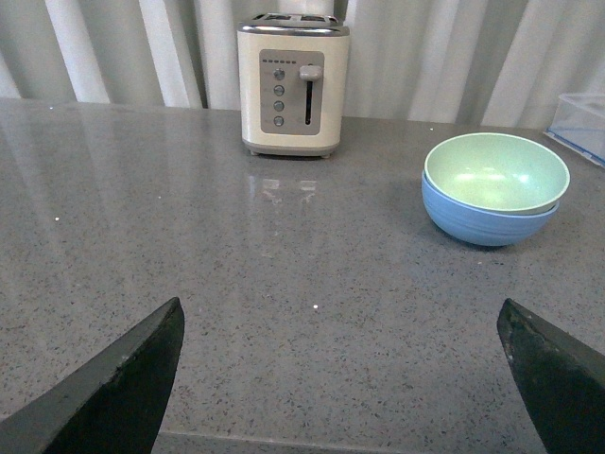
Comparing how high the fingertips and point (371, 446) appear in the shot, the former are higher.
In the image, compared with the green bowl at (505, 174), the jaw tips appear lower.
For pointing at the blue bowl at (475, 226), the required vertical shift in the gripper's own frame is down.
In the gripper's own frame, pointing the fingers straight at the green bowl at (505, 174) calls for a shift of 22.3 cm right and 8.7 cm down.
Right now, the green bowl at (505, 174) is 40.3 cm from the gripper tips.
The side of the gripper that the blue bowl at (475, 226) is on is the right.
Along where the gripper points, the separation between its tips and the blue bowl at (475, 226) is 22.9 cm.
